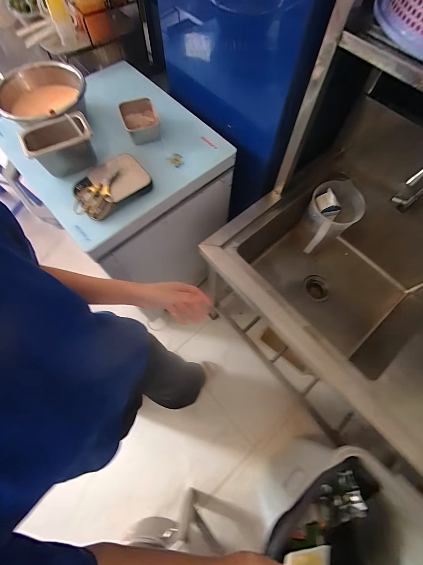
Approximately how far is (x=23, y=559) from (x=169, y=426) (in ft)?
3.340

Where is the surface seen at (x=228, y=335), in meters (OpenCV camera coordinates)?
(0.089, 0.277, 1.303)

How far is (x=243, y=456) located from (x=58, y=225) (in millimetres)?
1176

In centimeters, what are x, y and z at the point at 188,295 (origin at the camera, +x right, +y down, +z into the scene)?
(-4.5, 2.5, 49.0)

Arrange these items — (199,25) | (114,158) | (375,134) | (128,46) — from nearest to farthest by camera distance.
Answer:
1. (114,158)
2. (375,134)
3. (128,46)
4. (199,25)

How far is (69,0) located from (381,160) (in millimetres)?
1213

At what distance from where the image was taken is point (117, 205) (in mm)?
645

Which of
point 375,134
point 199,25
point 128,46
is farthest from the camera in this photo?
point 199,25

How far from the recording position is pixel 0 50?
1320 mm

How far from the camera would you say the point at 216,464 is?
3.640 ft

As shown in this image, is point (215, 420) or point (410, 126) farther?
point (215, 420)

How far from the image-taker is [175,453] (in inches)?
44.67

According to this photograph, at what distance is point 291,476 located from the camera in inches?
33.53

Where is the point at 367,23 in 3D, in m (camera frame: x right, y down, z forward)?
(0.300, -0.498, 0.476)

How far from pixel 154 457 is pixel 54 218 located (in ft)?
3.535

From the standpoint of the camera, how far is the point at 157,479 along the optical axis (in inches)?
43.47

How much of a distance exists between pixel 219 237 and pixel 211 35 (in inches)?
43.08

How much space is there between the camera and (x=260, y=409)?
45.63 inches

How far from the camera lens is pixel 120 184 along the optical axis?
2.143 feet

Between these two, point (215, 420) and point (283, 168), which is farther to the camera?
point (215, 420)

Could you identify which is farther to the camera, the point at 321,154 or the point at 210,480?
the point at 210,480

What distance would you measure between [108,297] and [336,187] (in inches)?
31.76

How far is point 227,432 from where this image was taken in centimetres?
116.0
